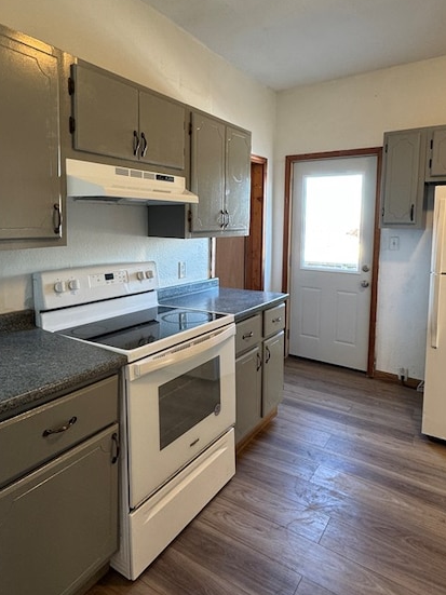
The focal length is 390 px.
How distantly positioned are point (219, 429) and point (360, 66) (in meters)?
3.11

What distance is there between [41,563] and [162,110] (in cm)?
199

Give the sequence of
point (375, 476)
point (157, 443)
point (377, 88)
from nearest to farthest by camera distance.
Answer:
point (157, 443), point (375, 476), point (377, 88)

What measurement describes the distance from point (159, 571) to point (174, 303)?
4.58 feet

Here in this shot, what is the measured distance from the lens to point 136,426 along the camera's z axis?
158cm

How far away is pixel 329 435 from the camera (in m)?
2.83

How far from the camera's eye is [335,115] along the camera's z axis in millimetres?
3503

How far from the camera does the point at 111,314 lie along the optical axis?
6.98ft

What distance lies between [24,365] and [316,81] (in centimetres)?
351

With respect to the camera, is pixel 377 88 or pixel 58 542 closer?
pixel 58 542

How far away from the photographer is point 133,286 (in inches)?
89.6

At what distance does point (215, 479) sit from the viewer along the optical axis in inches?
85.5

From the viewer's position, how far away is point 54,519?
1.37 m

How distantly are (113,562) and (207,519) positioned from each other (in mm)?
489

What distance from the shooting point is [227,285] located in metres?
3.61

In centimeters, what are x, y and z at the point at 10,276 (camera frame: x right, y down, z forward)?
(-97, -10, 175)

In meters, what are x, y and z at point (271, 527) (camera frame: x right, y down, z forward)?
(0.23, 1.09, 2.02)

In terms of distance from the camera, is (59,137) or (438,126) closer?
(59,137)

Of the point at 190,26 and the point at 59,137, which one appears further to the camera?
the point at 190,26

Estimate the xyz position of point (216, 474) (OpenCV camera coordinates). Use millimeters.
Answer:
(-37, 921, 2176)

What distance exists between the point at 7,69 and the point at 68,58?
309 millimetres

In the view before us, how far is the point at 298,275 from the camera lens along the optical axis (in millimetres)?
4041

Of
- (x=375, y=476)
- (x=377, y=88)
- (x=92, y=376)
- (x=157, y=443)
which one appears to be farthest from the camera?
(x=377, y=88)
